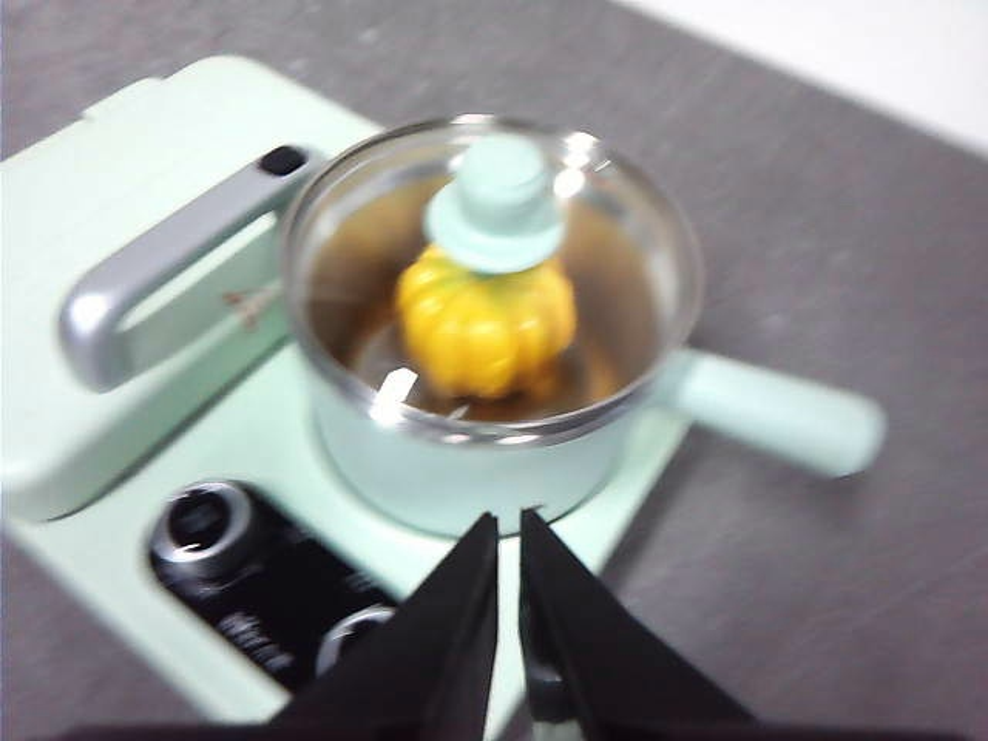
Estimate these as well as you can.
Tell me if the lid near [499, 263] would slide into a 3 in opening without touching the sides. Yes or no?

No.

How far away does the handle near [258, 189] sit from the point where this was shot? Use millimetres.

298 mm.

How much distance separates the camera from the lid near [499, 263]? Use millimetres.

250 mm.

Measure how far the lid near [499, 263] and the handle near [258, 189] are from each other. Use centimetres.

12.0 cm.

